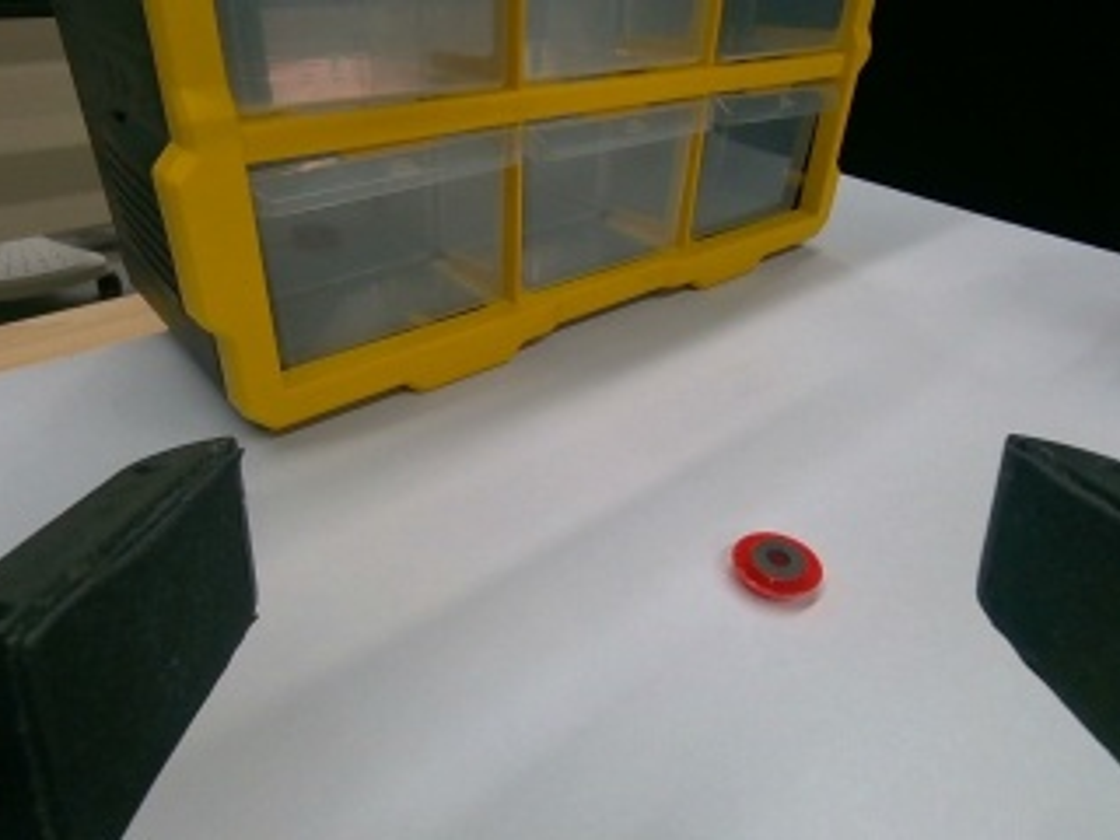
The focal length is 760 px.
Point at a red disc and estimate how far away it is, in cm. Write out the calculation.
Position in the image: (775, 565)
Endpoints: (733, 568), (820, 568)
Size in the image = 820 - 733 = 87 px
Actual size: about 2.9 cm
Depth = focal length * actual size / size in the image = 760 * 2.9 / 87 = 25.3 cm
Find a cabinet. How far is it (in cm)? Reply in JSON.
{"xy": [495, 194], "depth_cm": 33.0}
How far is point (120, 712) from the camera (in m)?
0.067
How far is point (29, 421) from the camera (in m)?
0.309
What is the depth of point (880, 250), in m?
0.512
